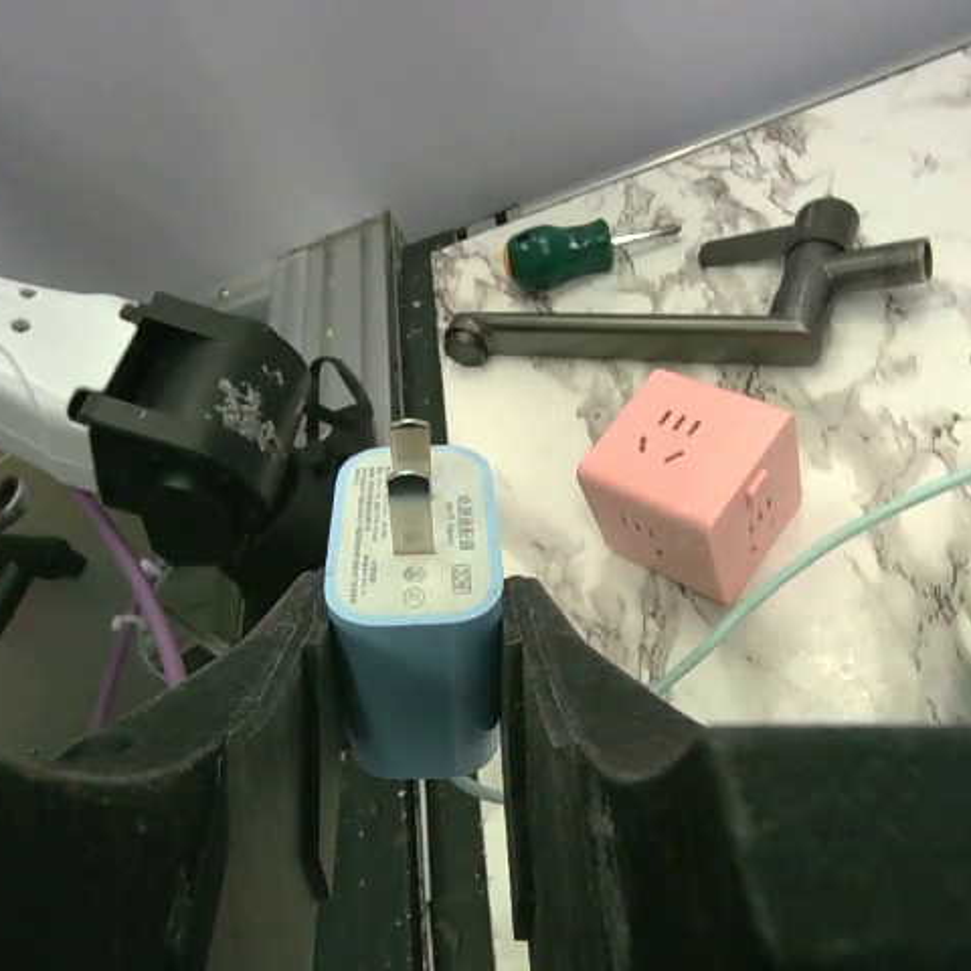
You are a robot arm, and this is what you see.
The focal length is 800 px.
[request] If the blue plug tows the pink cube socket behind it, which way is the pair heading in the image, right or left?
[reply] left
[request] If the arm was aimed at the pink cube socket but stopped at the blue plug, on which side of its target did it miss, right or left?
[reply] left
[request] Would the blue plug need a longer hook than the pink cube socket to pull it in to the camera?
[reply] no
